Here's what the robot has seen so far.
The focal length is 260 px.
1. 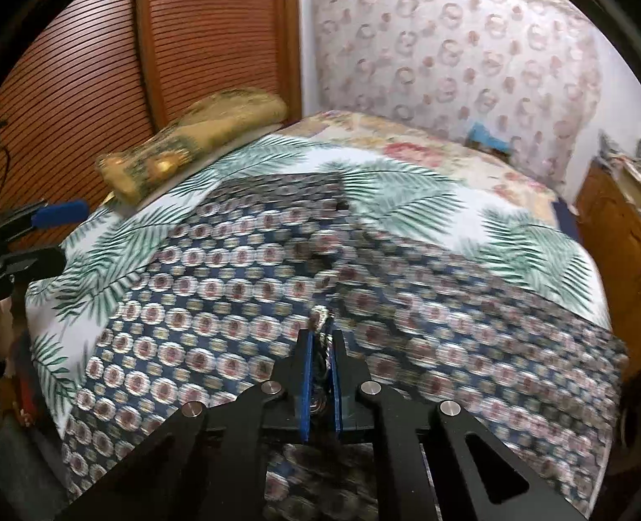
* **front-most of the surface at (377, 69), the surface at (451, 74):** The surface at (451, 74).
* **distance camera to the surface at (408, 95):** 1.49m.
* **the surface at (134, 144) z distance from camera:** 0.63m.
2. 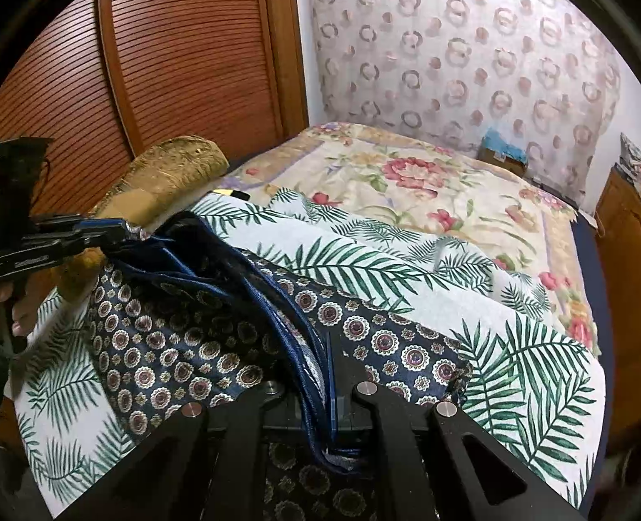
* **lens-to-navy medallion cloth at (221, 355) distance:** 0.15m.
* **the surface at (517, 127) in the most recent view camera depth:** 1.12m.
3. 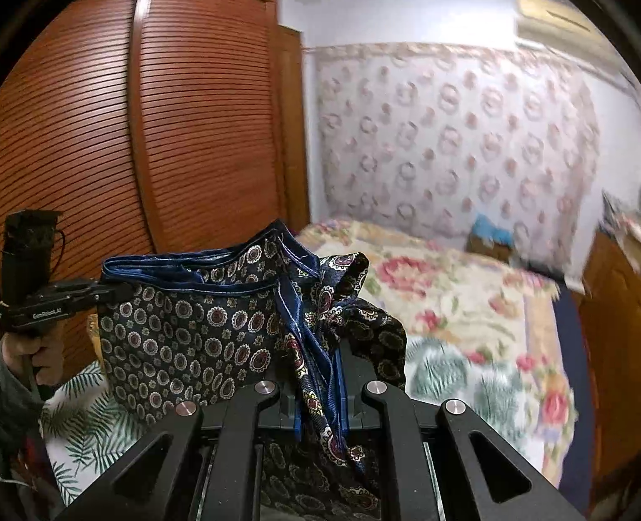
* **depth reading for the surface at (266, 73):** 0.97m.
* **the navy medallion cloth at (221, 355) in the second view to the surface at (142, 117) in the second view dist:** 0.86m.
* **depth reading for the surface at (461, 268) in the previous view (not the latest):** 0.47m.
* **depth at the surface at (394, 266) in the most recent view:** 1.12m.
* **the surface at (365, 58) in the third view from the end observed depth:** 1.43m.
